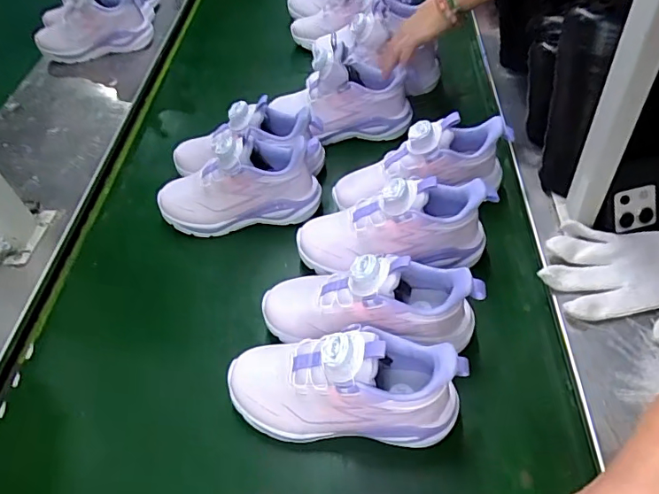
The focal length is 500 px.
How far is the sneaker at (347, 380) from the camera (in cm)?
43.3
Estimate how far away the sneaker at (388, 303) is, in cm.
48.7
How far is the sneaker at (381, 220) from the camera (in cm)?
54.8
